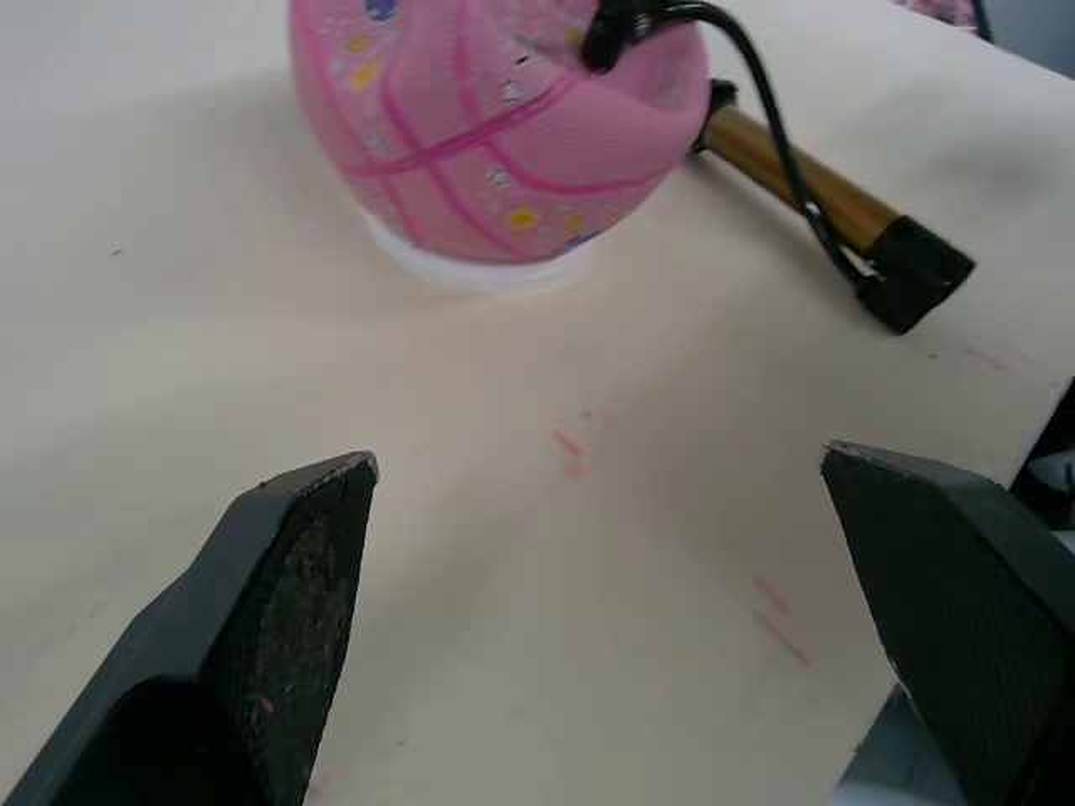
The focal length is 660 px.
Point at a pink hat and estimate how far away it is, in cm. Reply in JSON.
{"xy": [461, 116], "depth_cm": 20.8}
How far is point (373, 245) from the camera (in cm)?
31.0
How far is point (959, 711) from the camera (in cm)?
7.0
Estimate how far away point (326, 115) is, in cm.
23.6
